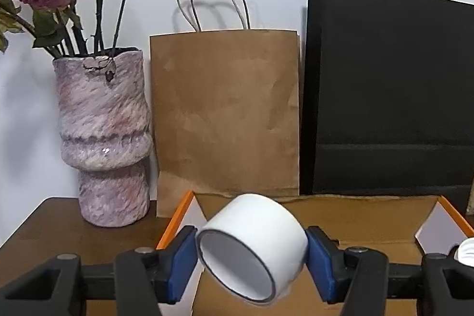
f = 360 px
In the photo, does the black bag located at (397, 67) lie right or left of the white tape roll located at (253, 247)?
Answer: Right
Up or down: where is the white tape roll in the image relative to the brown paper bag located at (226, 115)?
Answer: Down
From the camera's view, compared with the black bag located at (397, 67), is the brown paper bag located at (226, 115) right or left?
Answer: Left
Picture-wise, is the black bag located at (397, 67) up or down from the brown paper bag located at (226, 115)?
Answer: Up
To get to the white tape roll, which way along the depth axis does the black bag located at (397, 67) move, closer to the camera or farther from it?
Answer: Closer
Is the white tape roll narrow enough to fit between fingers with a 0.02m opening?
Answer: No
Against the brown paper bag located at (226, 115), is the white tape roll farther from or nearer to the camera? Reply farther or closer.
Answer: Closer
